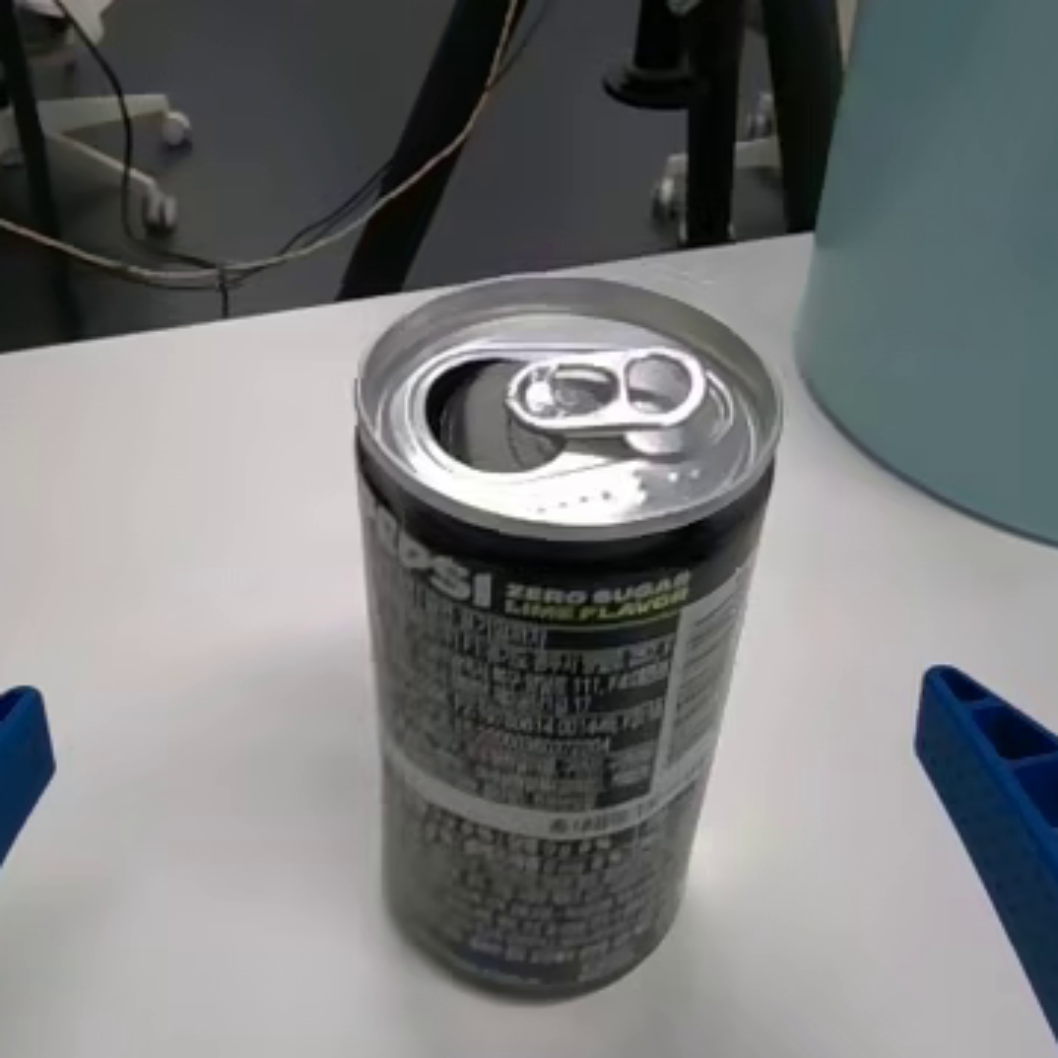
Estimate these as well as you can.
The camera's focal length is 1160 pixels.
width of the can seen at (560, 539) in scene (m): 0.05
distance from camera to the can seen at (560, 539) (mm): 124
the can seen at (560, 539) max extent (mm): 109
